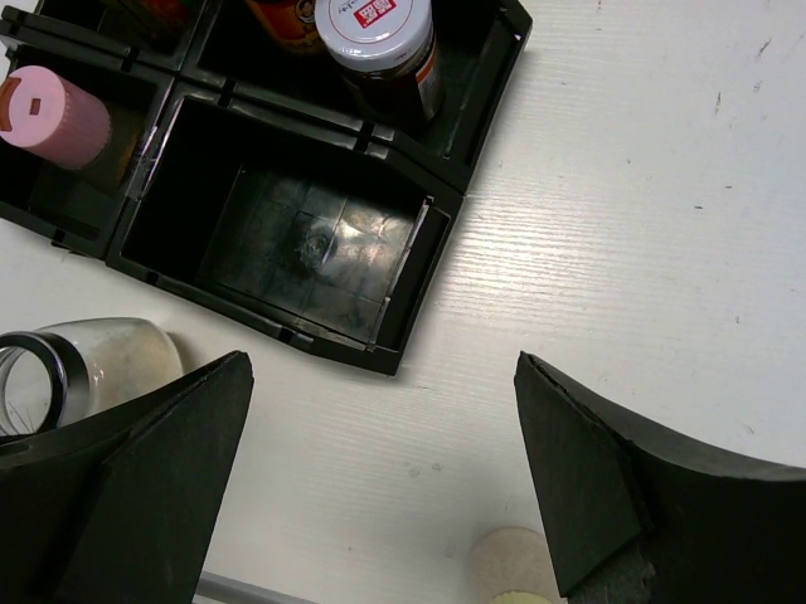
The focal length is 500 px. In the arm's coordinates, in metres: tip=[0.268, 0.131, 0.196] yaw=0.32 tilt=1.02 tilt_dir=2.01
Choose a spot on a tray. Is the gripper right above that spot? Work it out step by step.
Tray: at (45, 200)
Where the gripper would land: (445, 367)
Offset right in the image ≈ -0.320 m
Offset up in the image ≈ 0.129 m
Image right, in the arm's axes = (cos(yaw), sin(yaw)) = (cos(0.32), sin(0.32)) = (0.949, 0.315)
Image up, in the arm's axes = (-sin(yaw), cos(yaw)) = (-0.315, 0.949)
Move = offset right × image right + offset up × image up = -0.320 × (0.949, 0.315) + 0.129 × (-0.315, 0.949) = (-0.344, 0.022) m
Goal = tip + move = (0.268, 0.131) + (-0.344, 0.022) = (-0.076, 0.153) m
Distance to move = √((-0.344)² + 0.022²) = 0.345 m
Lined up (within 0.02 m)? 0.345 ≥ 0.02, so no
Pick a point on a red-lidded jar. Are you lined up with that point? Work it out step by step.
Red-lidded jar: at (382, 40)
Where the gripper would land: (445, 367)
Offset right in the image ≈ -0.022 m
Offset up in the image ≈ 0.165 m
Image right, in the arm's axes = (cos(yaw), sin(yaw)) = (cos(0.32), sin(0.32)) = (0.949, 0.315)
Image up, in the arm's axes = (-sin(yaw), cos(yaw)) = (-0.315, 0.949)
Move = offset right × image right + offset up × image up = -0.022 × (0.949, 0.315) + 0.165 × (-0.315, 0.949) = (-0.073, 0.150) m
Goal = tip + move = (0.268, 0.131) + (-0.073, 0.150) = (0.195, 0.281) m
Distance to move = √((-0.073)² + 0.150²) = 0.167 m
Lined up (within 0.02 m)? 0.167 ≥ 0.02, so no
